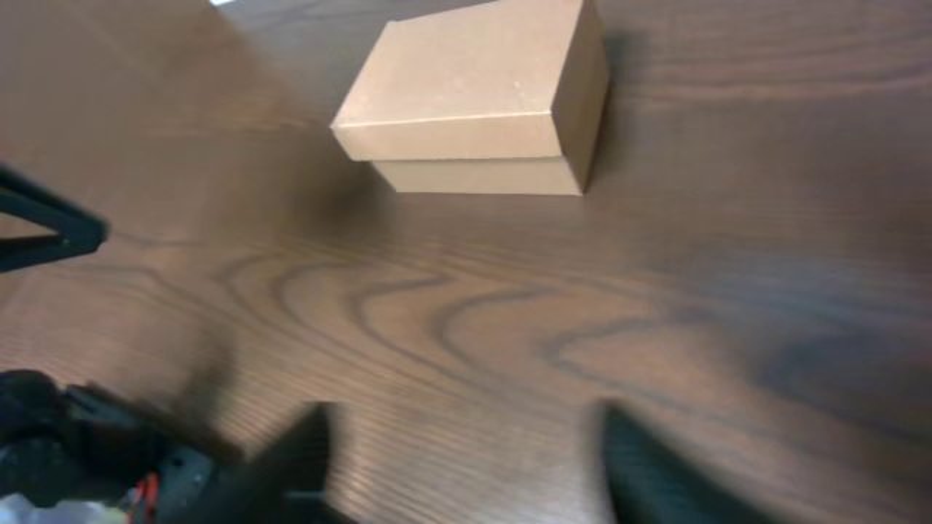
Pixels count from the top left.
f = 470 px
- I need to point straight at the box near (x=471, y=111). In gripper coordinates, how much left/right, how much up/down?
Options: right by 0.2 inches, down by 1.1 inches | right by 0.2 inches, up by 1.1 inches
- right by 0.2 inches, up by 1.1 inches
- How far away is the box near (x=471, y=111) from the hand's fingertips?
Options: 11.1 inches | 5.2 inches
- 11.1 inches
